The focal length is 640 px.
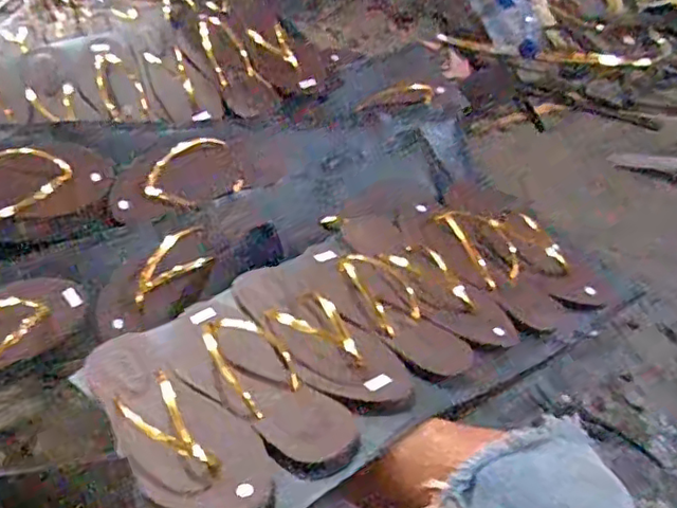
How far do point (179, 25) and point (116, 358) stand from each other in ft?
1.961

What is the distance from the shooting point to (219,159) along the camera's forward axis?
872 millimetres

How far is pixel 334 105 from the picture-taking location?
967 millimetres

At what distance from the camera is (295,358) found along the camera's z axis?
61.0 cm

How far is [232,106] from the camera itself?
0.913 m

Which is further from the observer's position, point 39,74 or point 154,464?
point 39,74

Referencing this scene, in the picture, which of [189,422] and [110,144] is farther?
[110,144]

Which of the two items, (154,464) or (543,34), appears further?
(543,34)

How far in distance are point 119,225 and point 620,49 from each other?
1.025m

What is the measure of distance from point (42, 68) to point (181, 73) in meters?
0.198

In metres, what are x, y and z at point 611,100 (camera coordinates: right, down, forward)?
(0.483, -0.273, 1.159)

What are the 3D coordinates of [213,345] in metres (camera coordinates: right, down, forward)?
(-0.116, 0.085, 0.584)

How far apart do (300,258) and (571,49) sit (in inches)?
29.25

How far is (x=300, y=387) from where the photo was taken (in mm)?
588

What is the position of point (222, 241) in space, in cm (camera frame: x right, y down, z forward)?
(-15.2, -1.6, 82.7)

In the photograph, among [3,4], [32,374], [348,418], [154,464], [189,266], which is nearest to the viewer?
[154,464]

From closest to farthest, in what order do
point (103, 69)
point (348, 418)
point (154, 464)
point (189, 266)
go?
point (154, 464), point (348, 418), point (189, 266), point (103, 69)

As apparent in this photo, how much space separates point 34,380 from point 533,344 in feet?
1.907

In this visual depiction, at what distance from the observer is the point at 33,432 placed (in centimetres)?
66.9

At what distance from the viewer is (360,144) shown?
926mm

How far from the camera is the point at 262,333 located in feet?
2.024

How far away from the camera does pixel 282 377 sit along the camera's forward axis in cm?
59.2

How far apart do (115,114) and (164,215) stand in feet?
0.542
